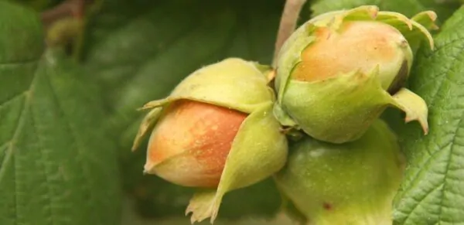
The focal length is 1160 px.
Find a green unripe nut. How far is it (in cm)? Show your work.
Location: (349, 71)
Opposite edges: (274, 113), (433, 26)
Span in the image = √((433 - 274)² + (113 - 26)²) = 181 px
True span ≈ 2.6 cm
Distance from the camera = focal length × true span / span in the image = 1160 × 2.6 / 181 = 16.7 cm
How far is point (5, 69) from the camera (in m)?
0.216
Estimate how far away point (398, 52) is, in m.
0.166
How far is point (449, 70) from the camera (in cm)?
18.0
